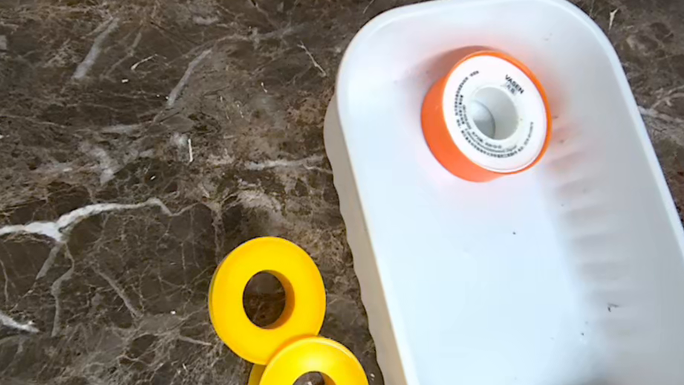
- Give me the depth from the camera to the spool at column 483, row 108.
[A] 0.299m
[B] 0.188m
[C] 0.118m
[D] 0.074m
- A
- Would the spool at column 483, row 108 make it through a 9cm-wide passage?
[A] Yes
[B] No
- A
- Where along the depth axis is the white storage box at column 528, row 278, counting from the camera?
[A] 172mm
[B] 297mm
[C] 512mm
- B
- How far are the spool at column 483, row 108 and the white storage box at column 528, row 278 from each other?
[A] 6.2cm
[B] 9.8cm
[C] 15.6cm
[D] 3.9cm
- B
